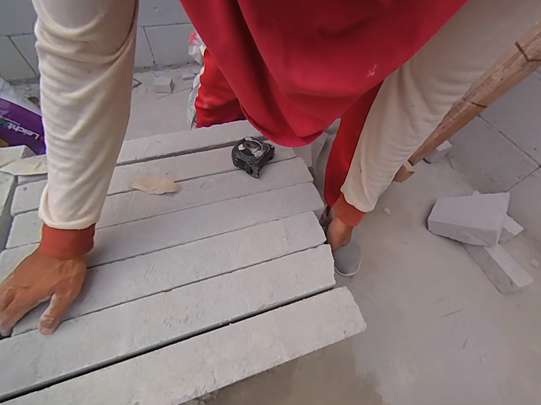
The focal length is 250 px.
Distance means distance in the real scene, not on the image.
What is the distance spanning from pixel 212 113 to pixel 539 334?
124.3cm

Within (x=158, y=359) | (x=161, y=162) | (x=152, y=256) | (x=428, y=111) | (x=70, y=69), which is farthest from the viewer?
(x=161, y=162)

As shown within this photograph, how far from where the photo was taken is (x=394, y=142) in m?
0.370

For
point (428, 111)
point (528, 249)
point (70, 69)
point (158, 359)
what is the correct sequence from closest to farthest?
point (70, 69) → point (428, 111) → point (158, 359) → point (528, 249)

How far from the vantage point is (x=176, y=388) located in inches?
13.38

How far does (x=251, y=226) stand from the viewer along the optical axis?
48.6cm

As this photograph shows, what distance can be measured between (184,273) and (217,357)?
0.465 ft

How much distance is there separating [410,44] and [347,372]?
799 mm

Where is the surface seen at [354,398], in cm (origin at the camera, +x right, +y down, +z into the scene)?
(22.5, 52.7, 66.1)

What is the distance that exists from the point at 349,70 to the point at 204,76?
1.937ft

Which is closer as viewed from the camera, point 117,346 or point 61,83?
point 61,83

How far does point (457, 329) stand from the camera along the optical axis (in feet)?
2.543

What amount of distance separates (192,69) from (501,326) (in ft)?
5.850

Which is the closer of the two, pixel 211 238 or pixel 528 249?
pixel 211 238

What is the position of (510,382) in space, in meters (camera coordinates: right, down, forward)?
(0.683, 0.512, 0.701)

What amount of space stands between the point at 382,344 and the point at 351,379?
0.449 feet

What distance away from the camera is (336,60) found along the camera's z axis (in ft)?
0.593

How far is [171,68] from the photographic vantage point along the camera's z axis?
133.3 cm

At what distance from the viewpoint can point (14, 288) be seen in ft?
1.134

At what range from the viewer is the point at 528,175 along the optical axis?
2.863 ft

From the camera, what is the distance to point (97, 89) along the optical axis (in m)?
0.292

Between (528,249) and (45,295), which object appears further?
(528,249)

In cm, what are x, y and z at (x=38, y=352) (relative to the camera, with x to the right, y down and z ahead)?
(-33.4, 21.6, 35.3)
